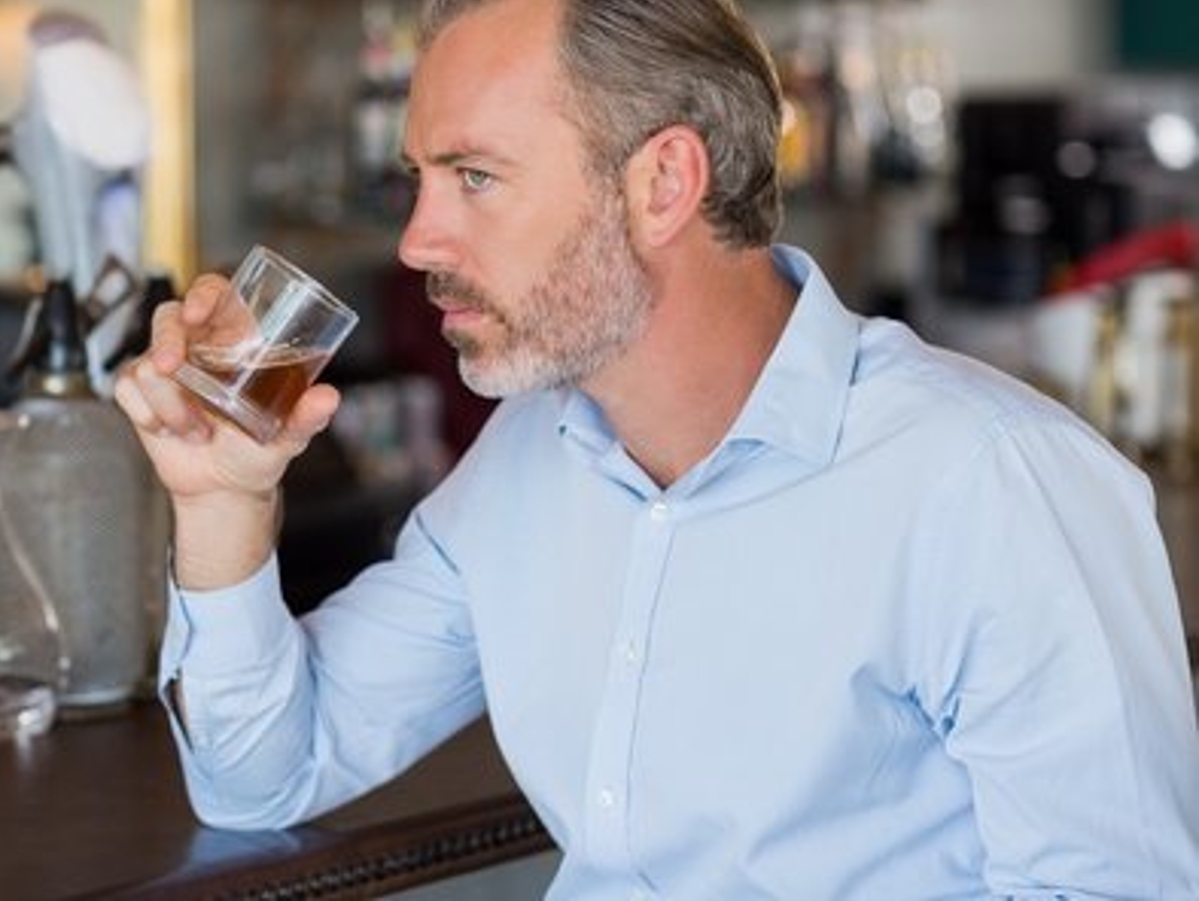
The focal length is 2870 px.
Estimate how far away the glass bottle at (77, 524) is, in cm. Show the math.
Opposite edges: (27, 317), (138, 695)
True size ≈ 34.5 cm
Apparent size = √((138 - 27)² + (695 - 317)²) = 394 px
Depth = focal length · true size / apparent size = 2870 · 34.5 / 394 = 251.3 cm
